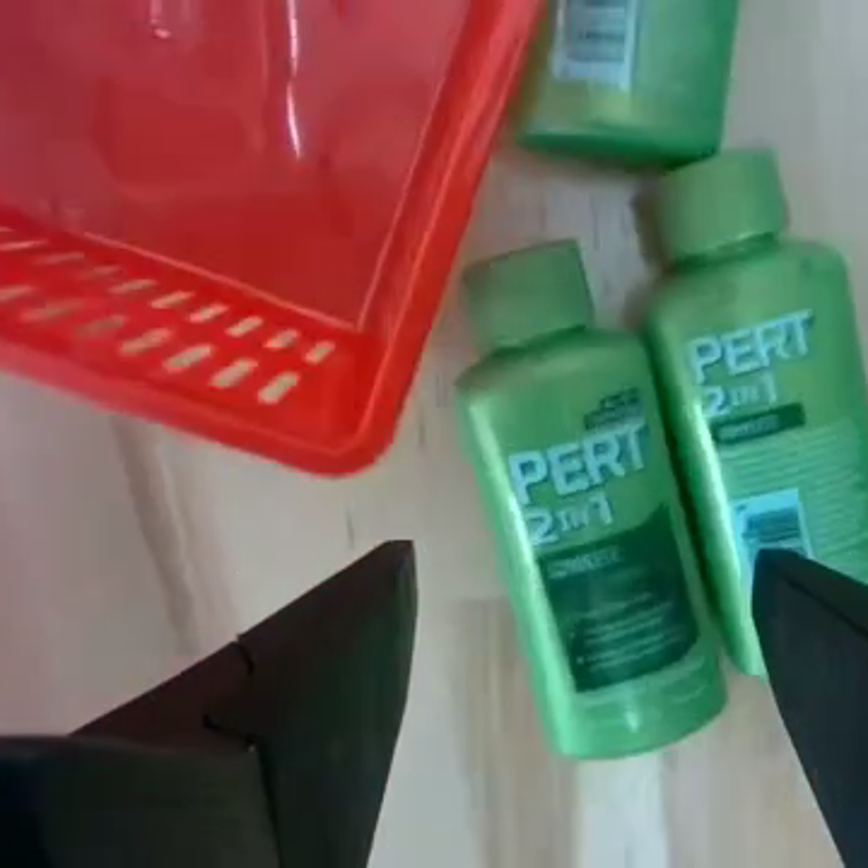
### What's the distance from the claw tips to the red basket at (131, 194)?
roughly 12.0 centimeters

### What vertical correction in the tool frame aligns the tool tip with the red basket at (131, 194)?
Go 4.9 centimeters up.

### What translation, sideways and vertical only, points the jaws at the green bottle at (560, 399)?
Approximately 0.2 centimeters left and 1.4 centimeters up.

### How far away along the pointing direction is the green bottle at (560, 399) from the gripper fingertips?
Roughly 4.0 centimeters ahead of the tips.

